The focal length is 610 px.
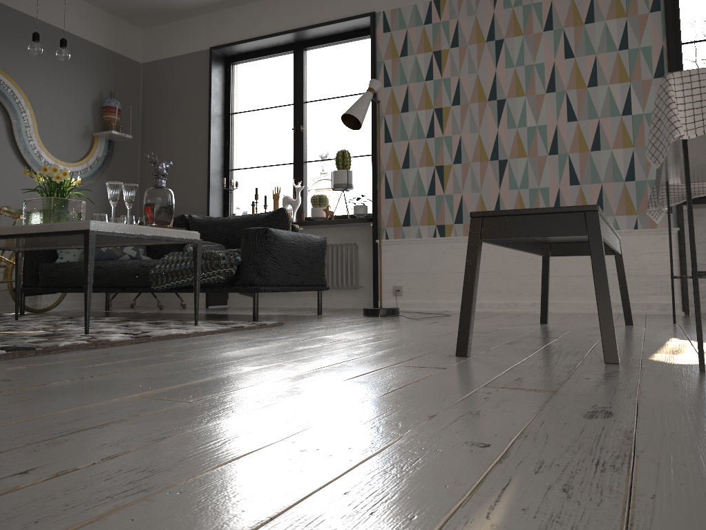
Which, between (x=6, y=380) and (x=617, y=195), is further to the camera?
(x=617, y=195)

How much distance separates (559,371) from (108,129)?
212 inches

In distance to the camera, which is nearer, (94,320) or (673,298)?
(673,298)

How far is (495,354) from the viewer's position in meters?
1.97

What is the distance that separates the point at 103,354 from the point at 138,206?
468 cm

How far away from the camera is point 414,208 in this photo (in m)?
5.10

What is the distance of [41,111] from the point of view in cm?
542

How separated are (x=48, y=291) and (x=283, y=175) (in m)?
38.3

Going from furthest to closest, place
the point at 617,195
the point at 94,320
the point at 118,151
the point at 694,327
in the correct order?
1. the point at 118,151
2. the point at 617,195
3. the point at 94,320
4. the point at 694,327

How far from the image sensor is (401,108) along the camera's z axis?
5.17 metres

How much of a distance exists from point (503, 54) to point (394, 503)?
4.72 metres

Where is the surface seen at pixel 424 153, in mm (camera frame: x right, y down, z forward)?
(599, -932, 5071)

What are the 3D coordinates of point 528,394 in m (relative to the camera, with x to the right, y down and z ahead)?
(0.36, 0.27, 1.28)

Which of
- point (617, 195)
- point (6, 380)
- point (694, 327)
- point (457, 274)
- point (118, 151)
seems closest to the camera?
point (6, 380)

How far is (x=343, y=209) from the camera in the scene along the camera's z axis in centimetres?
4011

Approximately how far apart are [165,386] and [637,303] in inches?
150

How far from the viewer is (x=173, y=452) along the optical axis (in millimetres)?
859

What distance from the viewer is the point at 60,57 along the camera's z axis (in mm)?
3300

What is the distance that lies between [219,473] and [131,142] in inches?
245

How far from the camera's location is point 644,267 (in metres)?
4.33

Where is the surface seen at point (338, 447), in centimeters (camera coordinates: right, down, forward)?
(-2, 26, 88)

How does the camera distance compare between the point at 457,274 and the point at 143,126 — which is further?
the point at 143,126

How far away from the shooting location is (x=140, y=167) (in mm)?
6458
